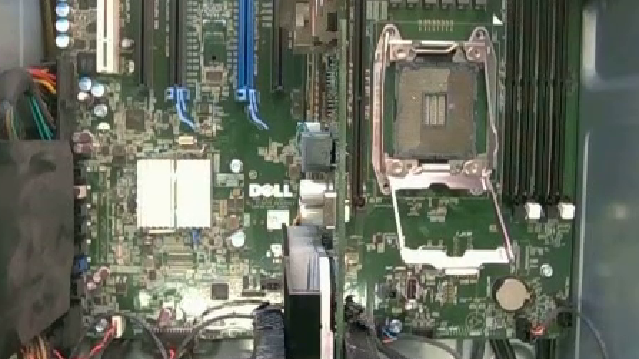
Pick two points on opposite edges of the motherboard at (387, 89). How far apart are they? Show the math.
Physical span: about 31.0 cm
Edges: (60, 89), (575, 89)
Span in pixels = 575 - 60 = 515 px
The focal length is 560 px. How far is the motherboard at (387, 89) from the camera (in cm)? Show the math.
Depth = focal length * physical span / span in pixels = 560 * 31.0 / 515 = 33.7 cm
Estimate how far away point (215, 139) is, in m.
0.343
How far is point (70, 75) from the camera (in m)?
0.330
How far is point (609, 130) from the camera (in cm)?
32.0
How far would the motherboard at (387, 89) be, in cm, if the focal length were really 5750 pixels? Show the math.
Depth = focal length * physical span / span in pixels = 5750 * 31.0 / 515 = 346.1 cm
